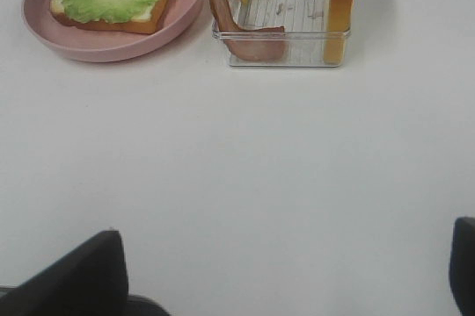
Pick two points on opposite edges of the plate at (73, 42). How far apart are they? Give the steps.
Real size ≈ 19.5 cm
Opposite edges: (23, 3), (202, 3)
Size in pixels = 202 - 23 = 179 px
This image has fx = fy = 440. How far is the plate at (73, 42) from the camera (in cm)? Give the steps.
Distance = focal length · real size / size in pixels = 440 · 19.5 / 179 = 47.9 cm
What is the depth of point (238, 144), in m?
0.397
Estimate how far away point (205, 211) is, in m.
0.361
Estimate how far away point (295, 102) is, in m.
0.420
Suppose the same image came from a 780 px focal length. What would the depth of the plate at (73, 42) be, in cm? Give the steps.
Distance = focal length · real size / size in pixels = 780 · 19.5 / 179 = 85.0 cm
